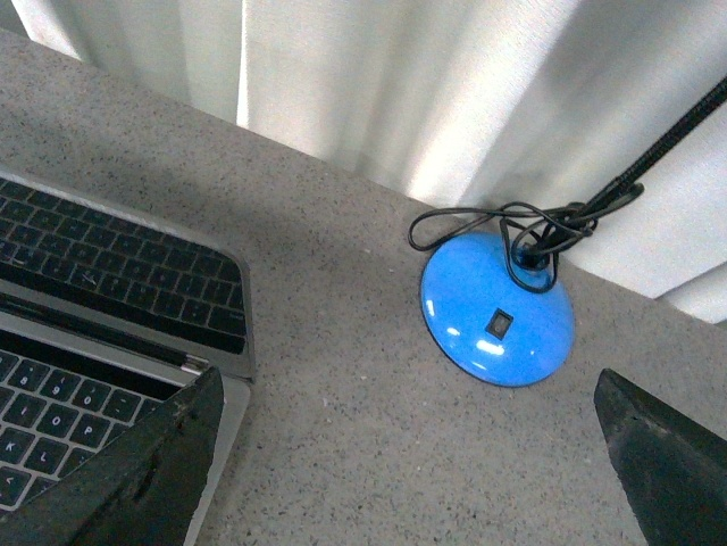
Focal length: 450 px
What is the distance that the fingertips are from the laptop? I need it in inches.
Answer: Roughly 10.1 inches.
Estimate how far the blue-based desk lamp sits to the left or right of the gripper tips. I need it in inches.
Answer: Right: 3.7 inches.
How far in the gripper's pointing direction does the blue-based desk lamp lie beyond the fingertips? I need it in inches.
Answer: Roughly 8.7 inches.
